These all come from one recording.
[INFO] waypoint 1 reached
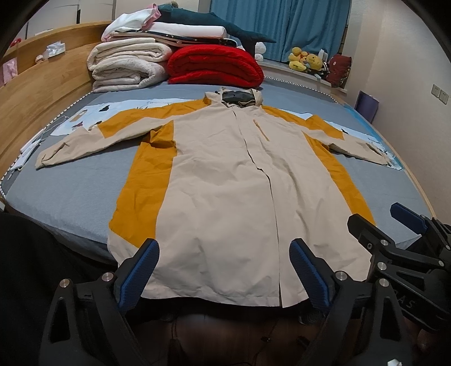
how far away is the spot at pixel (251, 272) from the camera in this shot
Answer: Roughly 9.5 inches
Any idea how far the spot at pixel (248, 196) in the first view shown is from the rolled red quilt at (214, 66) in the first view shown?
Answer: Roughly 33.4 inches
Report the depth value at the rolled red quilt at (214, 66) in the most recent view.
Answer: Roughly 30.5 inches
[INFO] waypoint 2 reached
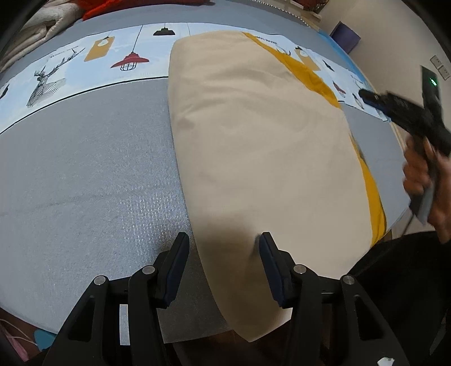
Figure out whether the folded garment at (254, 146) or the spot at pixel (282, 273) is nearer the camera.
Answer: The spot at pixel (282, 273)
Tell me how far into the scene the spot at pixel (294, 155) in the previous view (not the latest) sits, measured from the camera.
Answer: Roughly 17.4 inches
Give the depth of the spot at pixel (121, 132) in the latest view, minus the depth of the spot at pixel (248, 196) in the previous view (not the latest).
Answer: -4.8 inches
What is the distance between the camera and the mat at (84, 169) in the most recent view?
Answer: Roughly 6.0 inches
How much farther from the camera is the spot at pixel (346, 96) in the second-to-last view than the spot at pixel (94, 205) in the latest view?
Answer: 40.0 inches
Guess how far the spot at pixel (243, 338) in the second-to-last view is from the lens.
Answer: Roughly 15.9 inches
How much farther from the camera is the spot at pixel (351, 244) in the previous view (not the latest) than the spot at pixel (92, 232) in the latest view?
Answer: 4.7 inches
